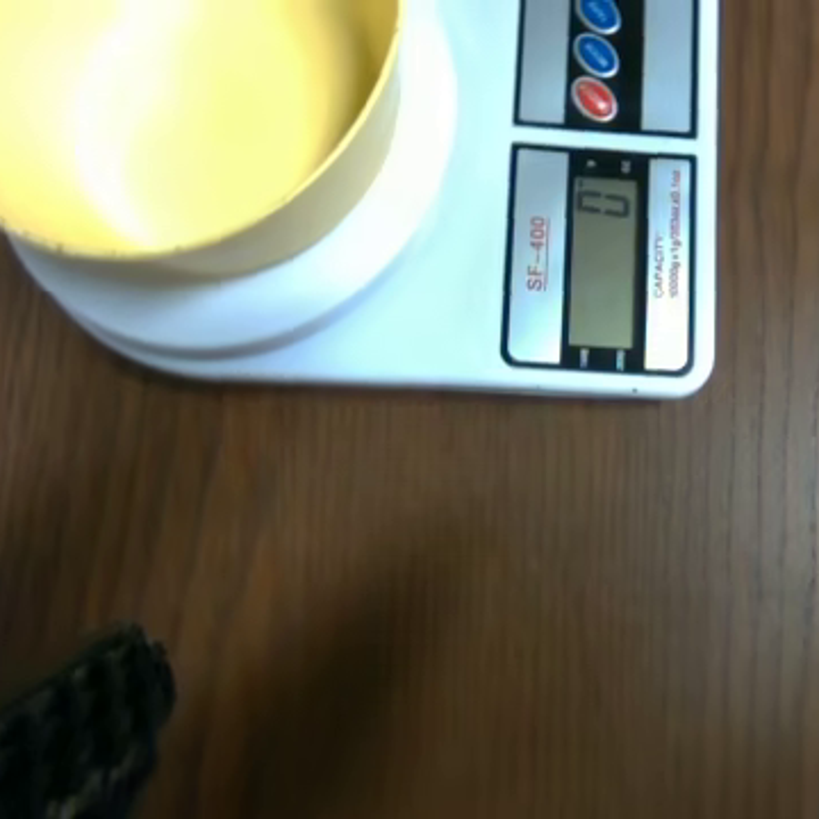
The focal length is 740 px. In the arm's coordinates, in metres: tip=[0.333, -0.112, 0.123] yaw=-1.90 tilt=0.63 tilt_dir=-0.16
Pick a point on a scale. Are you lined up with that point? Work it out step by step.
Scale: pixel (508, 276)
Going straight down, the gripper lands at: (566, 591)
Gap right in the image ≈ -0.016 m
Gap up in the image ≈ 0.092 m
Image right, in the arm's axes = (cos(yaw), sin(yaw)) = (cos(-1.90), sin(-1.90)) = (-0.323, -0.946)
Image up, in the arm's axes = (-sin(yaw), cos(yaw)) = (0.946, -0.323)
Move = gap right × image right + gap up × image up = -0.016 × (-0.323, -0.946) + 0.092 × (0.946, -0.323) = (0.092, -0.015) m
New position = tip + move = (0.333, -0.112) + (0.092, -0.015) = (0.425, -0.127) m
Length of the move = √(0.092² + (-0.015)²) = 0.093 m
Lined up (within 0.02 m)? 0.093 ≥ 0.02, so no
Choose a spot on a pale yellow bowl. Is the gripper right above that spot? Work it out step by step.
Pale yellow bowl: pixel (151, 128)
Going straight down, the gripper lands at: (566, 591)
Gap right in the image ≈ -0.115 m
Gap up in the image ≈ 0.129 m
Image right, in the arm's axes = (cos(yaw), sin(yaw)) = (cos(-1.90), sin(-1.90)) = (-0.323, -0.946)
Image up, in the arm's axes = (-sin(yaw), cos(yaw)) = (0.946, -0.323)
Move = gap right × image right + gap up × image up = -0.115 × (-0.323, -0.946) + 0.129 × (0.946, -0.323) = (0.159, 0.067) m
New position = tip + move = (0.333, -0.112) + (0.159, 0.067) = (0.492, -0.045) m
Length of the move = √(0.159² + 0.067²) = 0.173 m
Lined up (within 0.02 m)? 0.173 ≥ 0.02, so no
